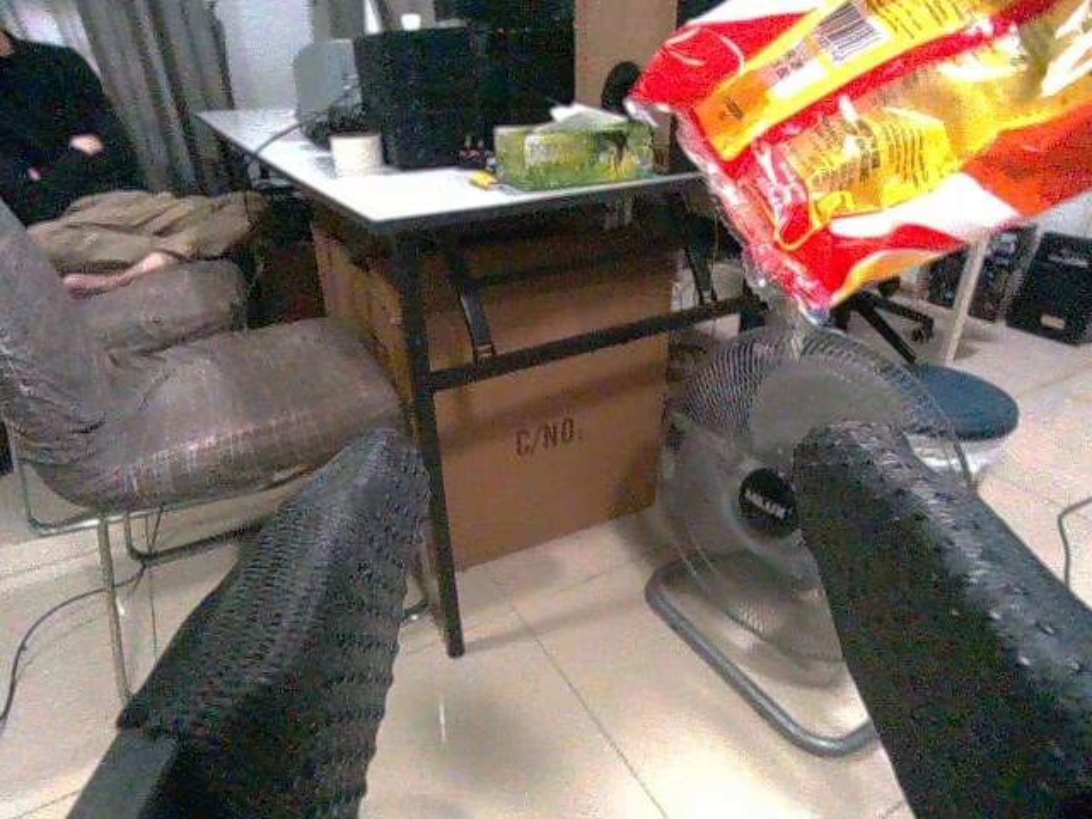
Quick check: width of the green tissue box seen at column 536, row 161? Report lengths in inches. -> 2.6 in
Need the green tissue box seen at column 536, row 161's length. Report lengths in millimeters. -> 206 mm
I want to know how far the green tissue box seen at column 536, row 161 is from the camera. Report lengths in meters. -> 0.872 m
